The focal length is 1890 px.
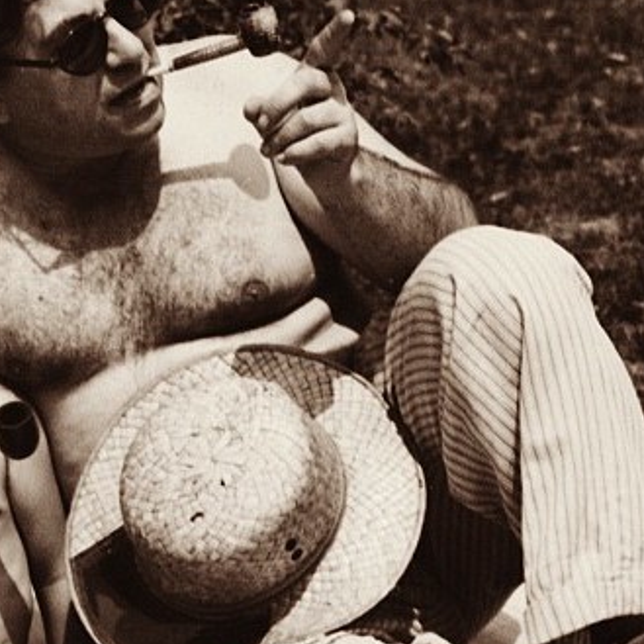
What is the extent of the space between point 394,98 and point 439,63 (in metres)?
1.13

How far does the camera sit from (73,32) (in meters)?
2.75

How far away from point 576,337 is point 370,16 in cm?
192

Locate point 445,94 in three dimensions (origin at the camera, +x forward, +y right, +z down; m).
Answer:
(6.05, 0.39, -0.72)

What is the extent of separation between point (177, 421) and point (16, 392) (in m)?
0.37

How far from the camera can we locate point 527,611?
248 centimetres

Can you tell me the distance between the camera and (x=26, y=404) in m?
2.81

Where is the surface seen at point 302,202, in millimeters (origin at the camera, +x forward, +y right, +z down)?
(2959, -31, -187)

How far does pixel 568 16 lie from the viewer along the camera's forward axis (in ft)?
21.9

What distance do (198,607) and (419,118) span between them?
3.34m

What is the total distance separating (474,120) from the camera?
19.3 ft

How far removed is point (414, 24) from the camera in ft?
15.1

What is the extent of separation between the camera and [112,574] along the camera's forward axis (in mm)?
2748

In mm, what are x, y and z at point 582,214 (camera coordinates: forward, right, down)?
(5284, 721, -298)

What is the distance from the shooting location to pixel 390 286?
2.99 metres

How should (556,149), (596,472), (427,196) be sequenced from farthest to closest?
(556,149)
(427,196)
(596,472)

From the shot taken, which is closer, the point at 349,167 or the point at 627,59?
the point at 349,167

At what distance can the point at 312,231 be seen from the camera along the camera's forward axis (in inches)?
118

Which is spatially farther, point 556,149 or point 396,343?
point 556,149

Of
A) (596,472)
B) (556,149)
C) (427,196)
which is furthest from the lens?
(556,149)

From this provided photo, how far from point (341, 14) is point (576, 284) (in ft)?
1.63

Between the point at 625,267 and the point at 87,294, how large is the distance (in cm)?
230

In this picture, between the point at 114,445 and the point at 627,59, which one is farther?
the point at 627,59
